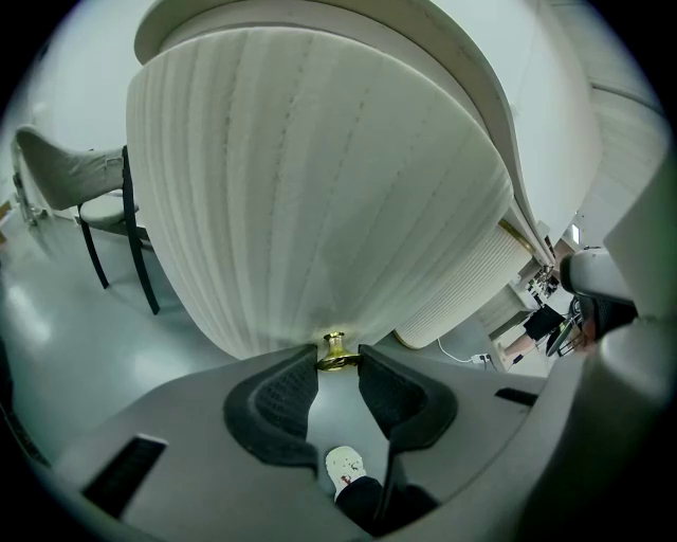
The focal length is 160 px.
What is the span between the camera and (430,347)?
32.91 inches

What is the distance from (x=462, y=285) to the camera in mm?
546

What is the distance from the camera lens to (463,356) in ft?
2.808

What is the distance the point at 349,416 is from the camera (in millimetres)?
457

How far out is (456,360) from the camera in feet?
2.678

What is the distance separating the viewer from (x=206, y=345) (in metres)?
0.493

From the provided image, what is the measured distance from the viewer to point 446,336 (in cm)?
94.8

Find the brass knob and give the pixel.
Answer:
(334,348)
